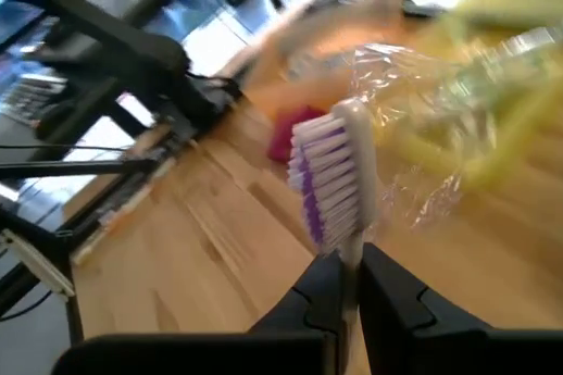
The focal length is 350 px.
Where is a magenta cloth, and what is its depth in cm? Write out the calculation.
Pixel: (288, 119)
Opposite edges: (268, 157), (308, 106)
Span in the image = √((308 - 268)² + (157 - 106)²) = 65 px
Real span ≈ 9.7 cm
Distance = focal length × real span / span in the image = 350 × 9.7 / 65 = 52.2 cm
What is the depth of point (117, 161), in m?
0.626
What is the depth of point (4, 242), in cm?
55.8
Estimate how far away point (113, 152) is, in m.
0.785
